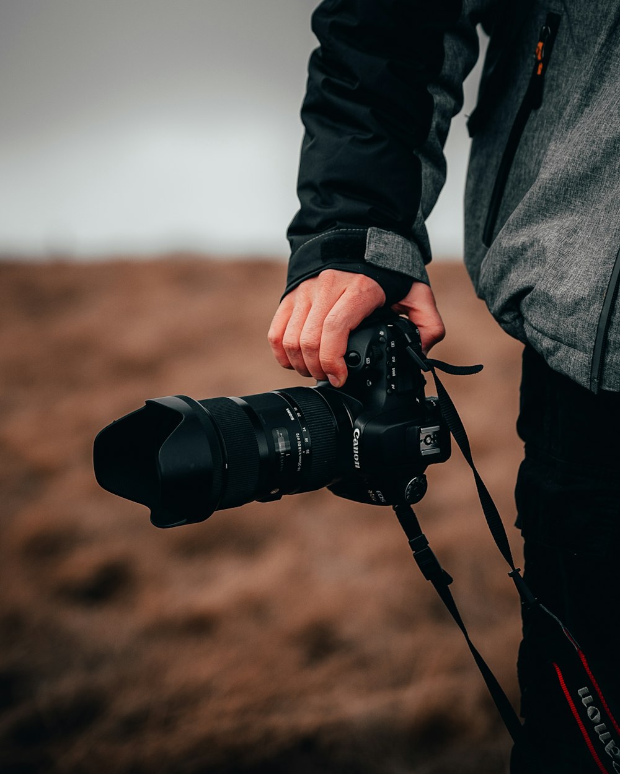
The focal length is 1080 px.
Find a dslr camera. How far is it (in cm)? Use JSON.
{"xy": [286, 438], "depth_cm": 78.1}
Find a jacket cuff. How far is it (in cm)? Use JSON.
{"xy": [359, 259], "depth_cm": 75.8}
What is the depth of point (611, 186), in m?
0.702
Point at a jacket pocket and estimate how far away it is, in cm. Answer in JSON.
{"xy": [521, 120], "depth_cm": 76.4}
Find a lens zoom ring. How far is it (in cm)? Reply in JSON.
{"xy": [236, 451], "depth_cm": 75.7}
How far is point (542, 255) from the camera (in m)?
0.715
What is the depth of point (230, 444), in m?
0.757
